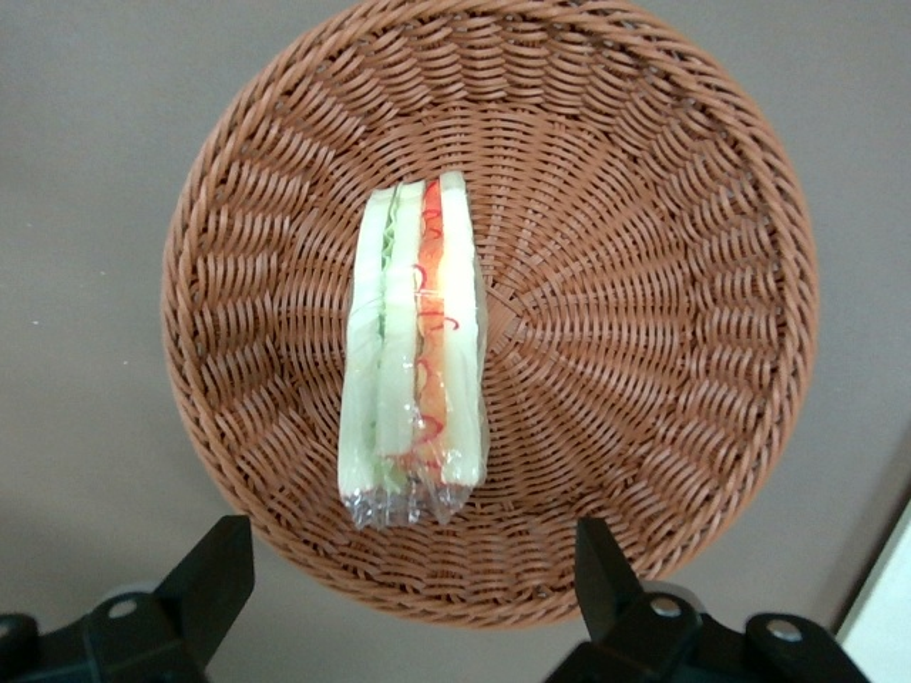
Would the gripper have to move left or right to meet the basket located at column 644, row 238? right
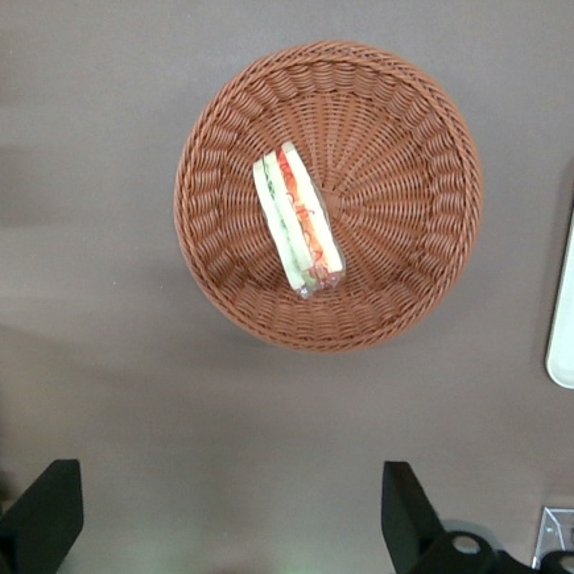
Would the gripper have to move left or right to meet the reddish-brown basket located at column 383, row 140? right
